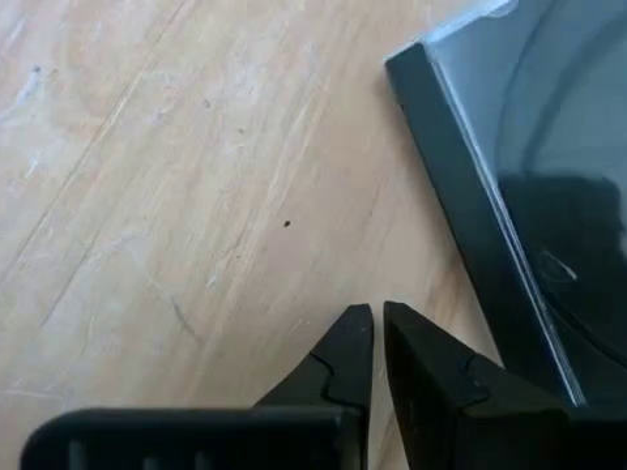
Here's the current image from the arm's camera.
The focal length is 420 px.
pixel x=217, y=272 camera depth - 10.3 centimetres
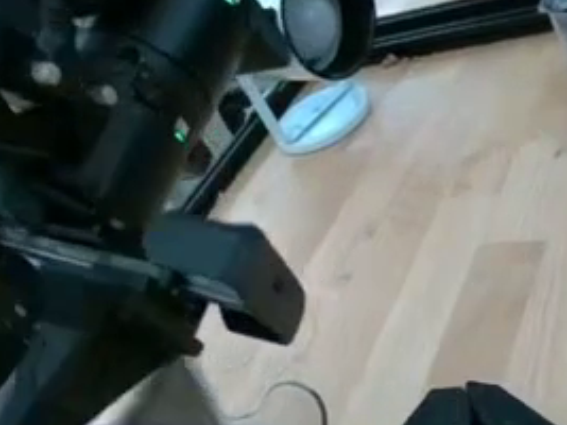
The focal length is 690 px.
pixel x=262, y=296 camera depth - 21.8 centimetres
